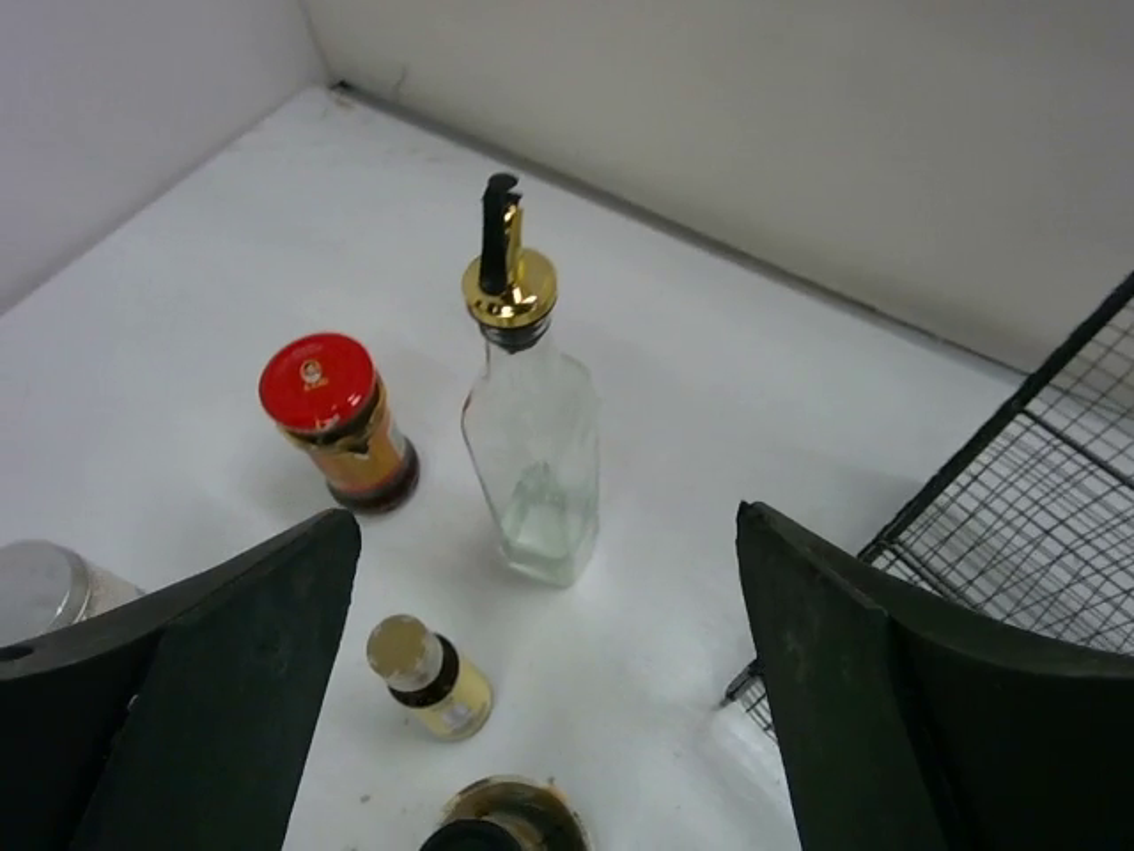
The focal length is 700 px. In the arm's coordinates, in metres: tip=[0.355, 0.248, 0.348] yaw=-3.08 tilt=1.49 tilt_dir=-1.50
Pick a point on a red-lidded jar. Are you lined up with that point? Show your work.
Red-lidded jar: pixel (321, 385)
Where the gripper would land if lowered vertically: (583, 773)
Offset right in the image ≈ -0.139 m
Offset up in the image ≈ 0.175 m
Image right, in the arm's axes = (cos(yaw), sin(yaw)) = (cos(-3.08), sin(-3.08)) = (-0.998, -0.062)
Image up, in the arm's axes = (-sin(yaw), cos(yaw)) = (0.062, -0.998)
Move = offset right × image right + offset up × image up = -0.139 × (-0.998, -0.062) + 0.175 × (0.062, -0.998) = (0.150, -0.166) m
New position = tip + move = (0.355, 0.248) + (0.150, -0.166) = (0.505, 0.082) m
Length of the move = √(0.150² + (-0.166)²) = 0.224 m
Lined up (within 0.02 m)? 0.224 ≥ 0.02, so no
